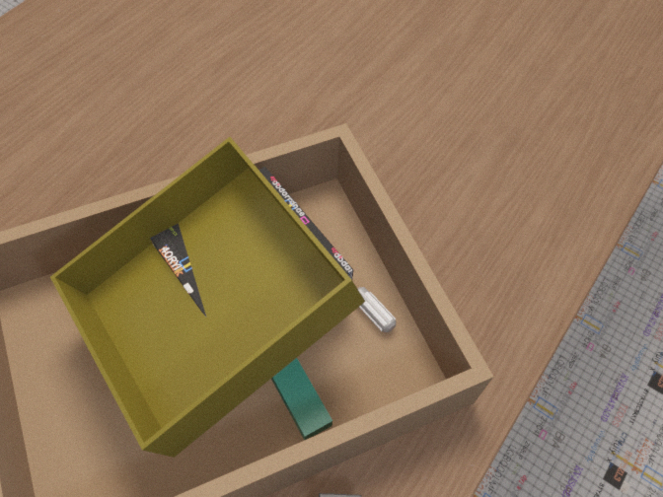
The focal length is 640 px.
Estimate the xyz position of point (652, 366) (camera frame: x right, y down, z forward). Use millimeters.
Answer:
(813, 298, 1621)

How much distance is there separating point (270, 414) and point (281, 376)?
36mm

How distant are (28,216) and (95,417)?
0.804ft

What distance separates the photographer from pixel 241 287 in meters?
0.55

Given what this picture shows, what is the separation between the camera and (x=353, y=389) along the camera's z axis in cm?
60.0

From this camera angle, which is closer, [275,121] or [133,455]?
[133,455]

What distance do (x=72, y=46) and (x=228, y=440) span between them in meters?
0.55

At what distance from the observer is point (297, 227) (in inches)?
22.05

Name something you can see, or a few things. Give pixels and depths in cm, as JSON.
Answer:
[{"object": "block", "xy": [302, 400], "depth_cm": 57.5}, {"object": "screwdriver", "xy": [377, 312], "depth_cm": 62.3}, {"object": "tray", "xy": [236, 293], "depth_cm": 54.9}]

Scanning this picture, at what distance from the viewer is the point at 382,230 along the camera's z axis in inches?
25.04

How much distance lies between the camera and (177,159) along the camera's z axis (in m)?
0.73

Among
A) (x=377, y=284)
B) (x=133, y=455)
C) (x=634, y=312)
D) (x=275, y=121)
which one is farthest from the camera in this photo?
(x=634, y=312)

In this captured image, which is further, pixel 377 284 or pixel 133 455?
pixel 377 284

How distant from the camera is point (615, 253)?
1.79m

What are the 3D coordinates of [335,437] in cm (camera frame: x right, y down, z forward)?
(0.3, 14.9, 50.5)

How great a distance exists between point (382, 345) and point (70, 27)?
0.59 m

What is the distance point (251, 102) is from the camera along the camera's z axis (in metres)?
0.78

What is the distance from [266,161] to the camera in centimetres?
64.7
